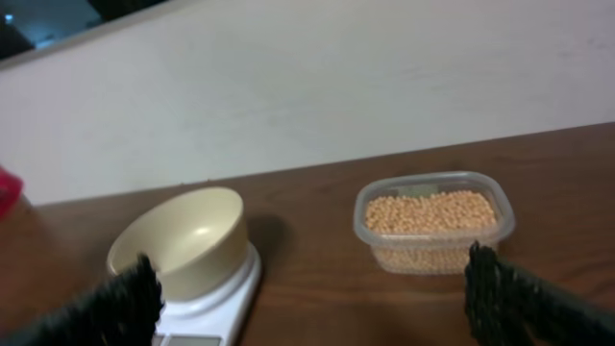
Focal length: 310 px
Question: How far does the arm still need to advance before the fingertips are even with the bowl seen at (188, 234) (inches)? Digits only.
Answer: 12.0

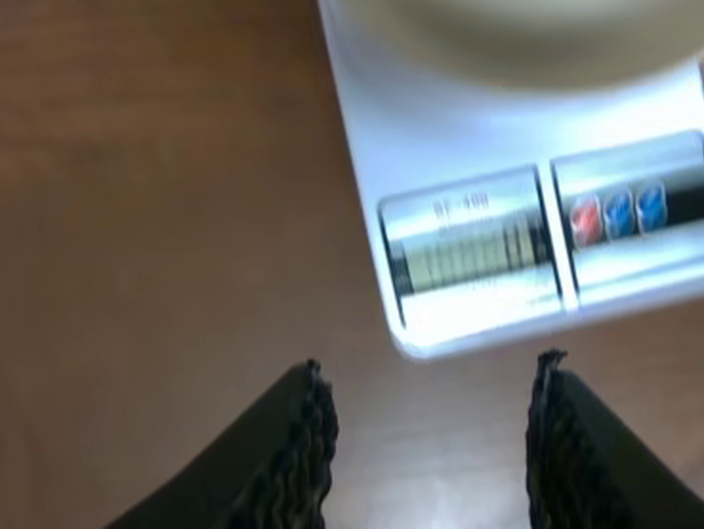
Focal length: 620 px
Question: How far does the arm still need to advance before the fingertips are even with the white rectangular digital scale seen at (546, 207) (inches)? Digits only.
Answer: 6.1

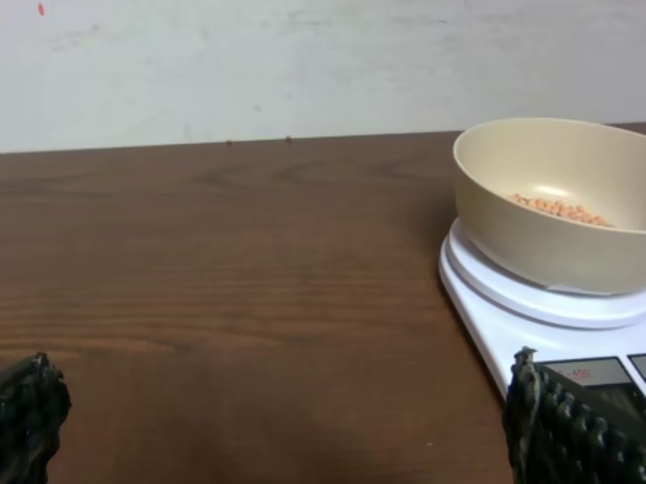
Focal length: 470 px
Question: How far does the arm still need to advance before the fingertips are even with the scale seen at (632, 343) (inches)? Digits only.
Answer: 6.0

